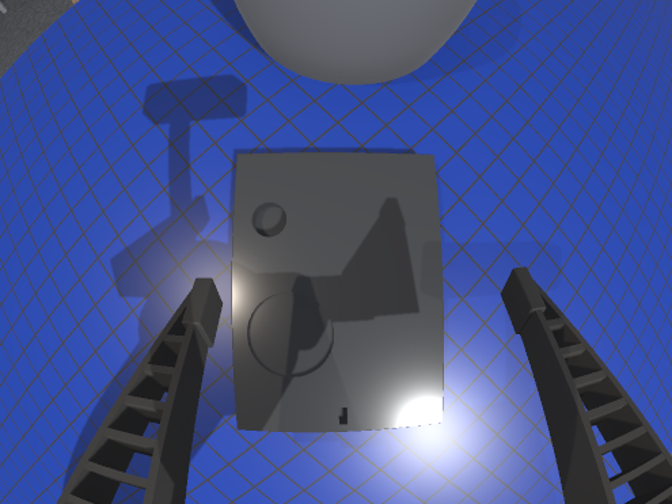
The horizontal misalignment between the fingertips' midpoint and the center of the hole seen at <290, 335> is 0.042 meters.
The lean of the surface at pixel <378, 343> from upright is 90 deg.
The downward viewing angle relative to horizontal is 84 deg.
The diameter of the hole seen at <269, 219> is 0.020 meters.
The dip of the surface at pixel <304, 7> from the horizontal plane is 88 deg.
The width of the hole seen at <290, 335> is 0.049 meters.
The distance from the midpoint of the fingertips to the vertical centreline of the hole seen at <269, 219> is 0.060 meters.
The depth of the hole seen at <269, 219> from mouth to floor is 0.012 meters.
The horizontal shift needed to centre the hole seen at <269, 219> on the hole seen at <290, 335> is 0.067 meters.
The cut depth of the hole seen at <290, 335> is 0.003 meters.
